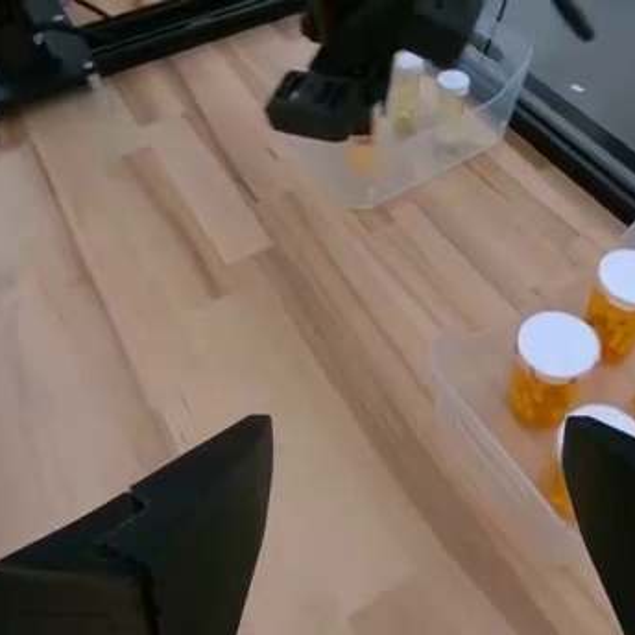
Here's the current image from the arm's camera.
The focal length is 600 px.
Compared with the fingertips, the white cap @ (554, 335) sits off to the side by nine centimetres to the right.
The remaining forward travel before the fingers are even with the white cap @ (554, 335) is twenty-two centimetres.
